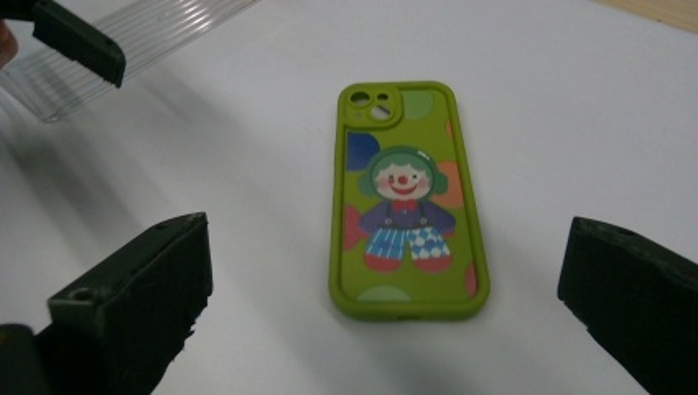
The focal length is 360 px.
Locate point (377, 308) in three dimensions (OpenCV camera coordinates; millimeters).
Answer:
(13, 50, 162)

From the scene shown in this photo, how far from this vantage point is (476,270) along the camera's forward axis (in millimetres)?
167

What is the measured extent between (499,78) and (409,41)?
0.075 m

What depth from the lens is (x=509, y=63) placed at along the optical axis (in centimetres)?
25.6

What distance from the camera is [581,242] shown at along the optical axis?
0.081m

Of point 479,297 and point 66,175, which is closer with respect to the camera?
point 479,297

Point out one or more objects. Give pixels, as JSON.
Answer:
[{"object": "clear ridged tray", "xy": [124, 41]}]

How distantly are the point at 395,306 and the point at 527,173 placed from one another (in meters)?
0.113

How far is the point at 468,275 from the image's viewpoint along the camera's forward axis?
16.8 centimetres

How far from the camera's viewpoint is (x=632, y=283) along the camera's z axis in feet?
0.230

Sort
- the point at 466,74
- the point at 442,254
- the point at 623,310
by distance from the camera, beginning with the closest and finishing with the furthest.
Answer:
the point at 623,310 < the point at 442,254 < the point at 466,74

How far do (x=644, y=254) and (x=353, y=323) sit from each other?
12.6 cm

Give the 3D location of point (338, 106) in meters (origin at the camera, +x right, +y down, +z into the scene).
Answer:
(-0.007, -0.059, 0.230)

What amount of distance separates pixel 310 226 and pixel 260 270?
35 mm

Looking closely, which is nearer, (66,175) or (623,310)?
(623,310)

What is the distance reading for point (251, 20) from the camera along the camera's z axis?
31.1 cm

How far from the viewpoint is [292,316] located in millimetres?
174

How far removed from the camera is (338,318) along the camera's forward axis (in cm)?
17.2
